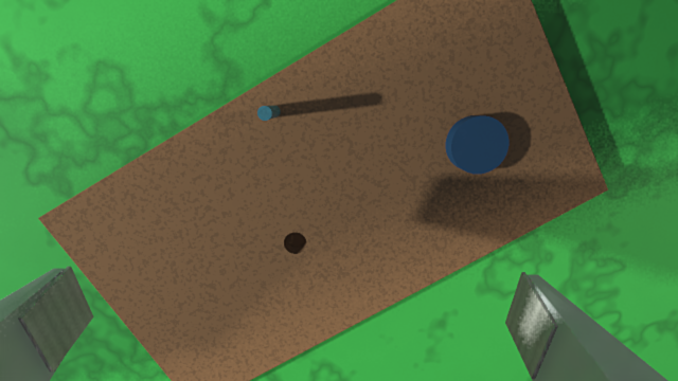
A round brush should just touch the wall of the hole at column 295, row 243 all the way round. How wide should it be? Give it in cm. 1 centimeter.
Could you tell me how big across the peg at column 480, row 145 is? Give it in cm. 2 centimeters.
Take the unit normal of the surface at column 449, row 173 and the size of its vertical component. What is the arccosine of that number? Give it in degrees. 0 deg.
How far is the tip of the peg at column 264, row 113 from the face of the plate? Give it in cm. 2 centimeters.
